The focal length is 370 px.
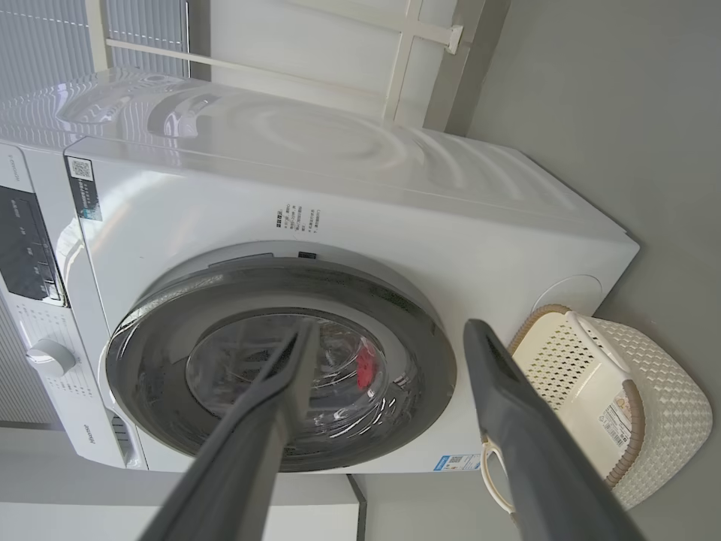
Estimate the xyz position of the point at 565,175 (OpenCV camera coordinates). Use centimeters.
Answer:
(38.8, -18.0, 69.0)

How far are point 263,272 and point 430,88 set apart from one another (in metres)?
1.130

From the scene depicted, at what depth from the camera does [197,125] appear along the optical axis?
1.636ft

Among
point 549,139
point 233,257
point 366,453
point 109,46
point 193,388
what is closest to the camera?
point 233,257

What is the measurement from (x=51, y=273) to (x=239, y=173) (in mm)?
258

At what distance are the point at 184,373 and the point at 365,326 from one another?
27.0 cm

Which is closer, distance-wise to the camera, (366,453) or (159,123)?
(159,123)

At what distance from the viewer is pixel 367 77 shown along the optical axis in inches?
49.30

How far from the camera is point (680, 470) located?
0.398m

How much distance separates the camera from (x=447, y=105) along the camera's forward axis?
1154mm

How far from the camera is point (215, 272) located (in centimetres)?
39.6

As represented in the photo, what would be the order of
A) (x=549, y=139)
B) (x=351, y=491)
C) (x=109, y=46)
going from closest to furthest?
(x=549, y=139)
(x=109, y=46)
(x=351, y=491)

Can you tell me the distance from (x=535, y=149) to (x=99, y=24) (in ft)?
4.149

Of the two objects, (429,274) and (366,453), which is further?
(366,453)

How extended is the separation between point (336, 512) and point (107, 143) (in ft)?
6.468

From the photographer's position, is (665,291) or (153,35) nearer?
(665,291)

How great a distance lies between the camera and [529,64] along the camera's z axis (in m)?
0.879

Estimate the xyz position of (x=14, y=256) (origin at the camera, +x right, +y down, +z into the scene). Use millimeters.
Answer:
(-396, -16, 429)

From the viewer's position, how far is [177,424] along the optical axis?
55.6 cm

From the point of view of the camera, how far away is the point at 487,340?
92 mm

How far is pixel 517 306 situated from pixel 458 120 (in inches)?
31.92

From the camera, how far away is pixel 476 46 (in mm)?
1042

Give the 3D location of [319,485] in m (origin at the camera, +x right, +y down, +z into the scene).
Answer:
(-0.232, 1.197, 1.962)
